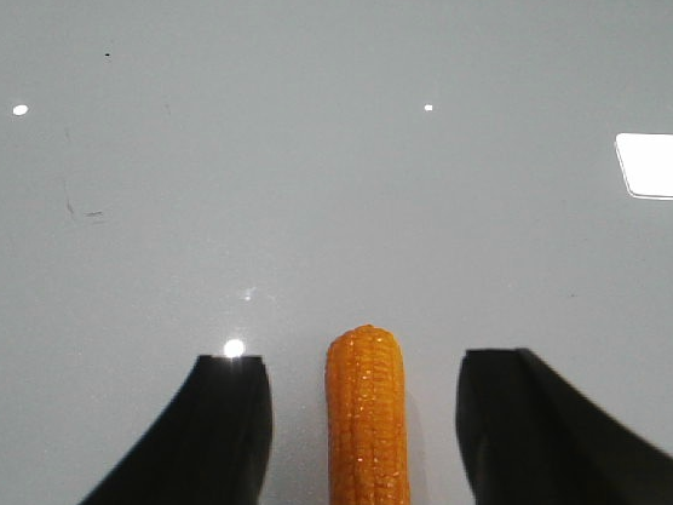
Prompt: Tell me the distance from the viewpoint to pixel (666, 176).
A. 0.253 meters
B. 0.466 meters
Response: B.

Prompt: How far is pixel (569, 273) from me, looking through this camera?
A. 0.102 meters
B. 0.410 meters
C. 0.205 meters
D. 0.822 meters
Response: B.

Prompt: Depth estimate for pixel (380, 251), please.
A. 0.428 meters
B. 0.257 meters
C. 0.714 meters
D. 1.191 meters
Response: A.

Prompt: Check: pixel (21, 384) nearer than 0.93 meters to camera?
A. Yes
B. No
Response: A.

